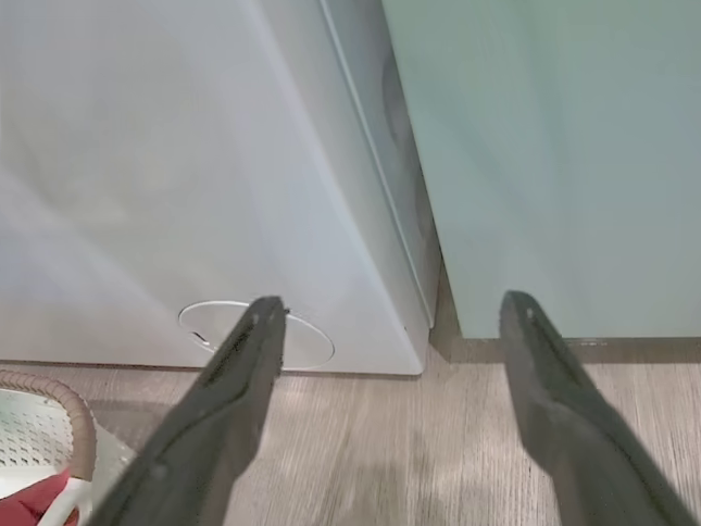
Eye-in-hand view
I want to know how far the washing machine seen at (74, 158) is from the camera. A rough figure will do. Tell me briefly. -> Close to 24 cm.
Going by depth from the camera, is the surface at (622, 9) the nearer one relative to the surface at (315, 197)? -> Yes.
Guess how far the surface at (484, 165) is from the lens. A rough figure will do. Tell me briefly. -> About 21 cm from the camera.
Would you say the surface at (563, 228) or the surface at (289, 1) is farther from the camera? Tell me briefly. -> The surface at (563, 228), it's more distant.
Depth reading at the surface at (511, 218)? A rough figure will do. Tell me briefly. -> Roughly 23 cm from the viewpoint.
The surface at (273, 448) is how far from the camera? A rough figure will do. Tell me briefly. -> Estimated at 44 cm.
